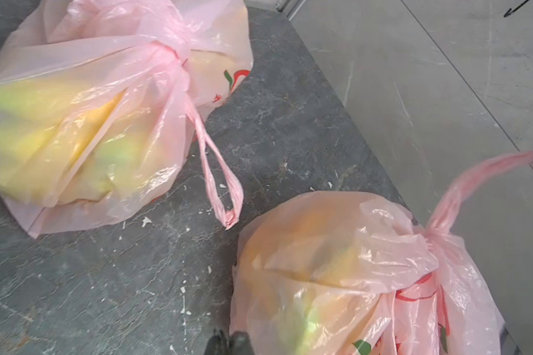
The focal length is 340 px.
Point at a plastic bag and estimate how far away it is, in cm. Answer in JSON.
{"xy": [129, 54], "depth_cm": 24.5}
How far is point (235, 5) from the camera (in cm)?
35.2
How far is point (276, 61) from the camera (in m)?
0.64
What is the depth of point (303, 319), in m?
0.25
